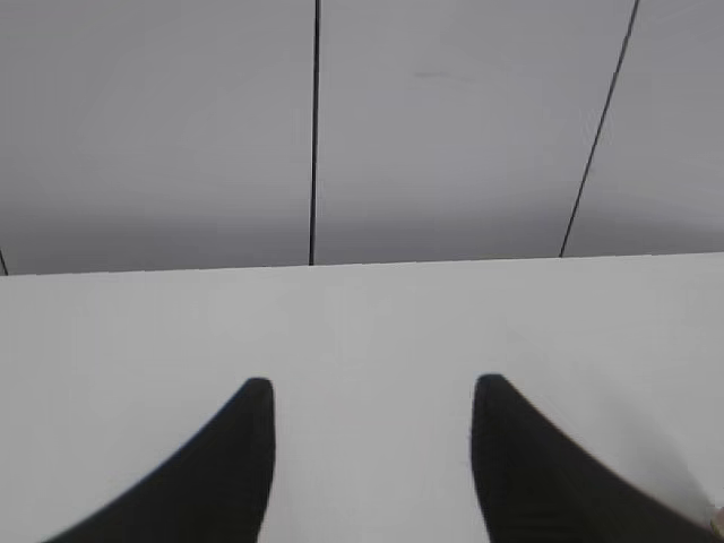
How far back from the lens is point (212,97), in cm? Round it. roughly 60 cm
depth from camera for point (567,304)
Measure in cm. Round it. roughly 66 cm
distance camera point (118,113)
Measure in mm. roughly 594 mm
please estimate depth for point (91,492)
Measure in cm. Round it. roughly 41 cm
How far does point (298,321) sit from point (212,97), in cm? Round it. roughly 26 cm
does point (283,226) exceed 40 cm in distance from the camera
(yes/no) yes
